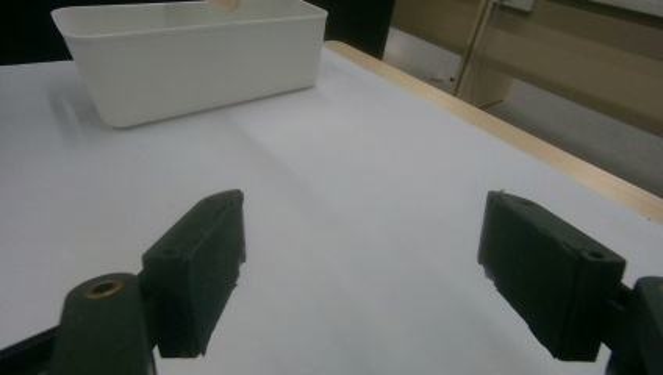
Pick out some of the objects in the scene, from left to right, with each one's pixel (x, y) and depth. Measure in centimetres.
- white plastic bin: [138, 63], 31.6 cm
- beige wooden object: [480, 85], 181.9 cm
- beige wooden object: [598, 180], 39.2 cm

